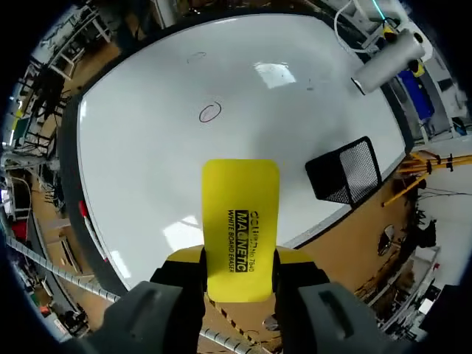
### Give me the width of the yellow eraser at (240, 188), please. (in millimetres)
46 mm.

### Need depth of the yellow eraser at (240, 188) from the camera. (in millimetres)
92 mm.

